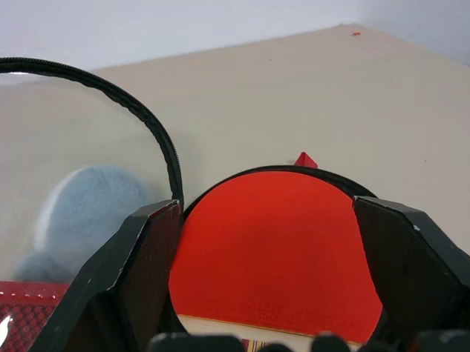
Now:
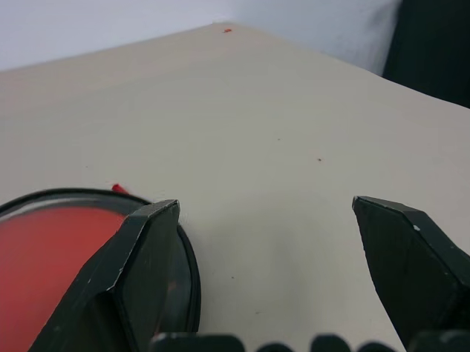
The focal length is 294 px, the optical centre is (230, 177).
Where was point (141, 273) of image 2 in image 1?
on the gripper
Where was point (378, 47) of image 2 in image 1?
out of view
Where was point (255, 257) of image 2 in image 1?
hidden
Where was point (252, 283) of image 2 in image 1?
hidden
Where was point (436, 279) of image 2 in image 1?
on the gripper
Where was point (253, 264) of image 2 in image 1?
hidden
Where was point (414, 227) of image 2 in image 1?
on the gripper
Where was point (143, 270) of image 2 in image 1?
on the gripper
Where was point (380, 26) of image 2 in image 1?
out of view
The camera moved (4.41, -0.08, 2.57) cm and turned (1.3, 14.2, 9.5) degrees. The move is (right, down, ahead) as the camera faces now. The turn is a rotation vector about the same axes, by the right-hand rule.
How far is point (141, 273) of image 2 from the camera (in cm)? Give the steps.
In image 1: it moves with the camera, so can't triangulate
Depth by eye ≈ 6.8 cm
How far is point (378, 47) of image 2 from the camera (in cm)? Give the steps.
In image 1: out of view, so can't triangulate
Depth by eye ≈ 102.8 cm
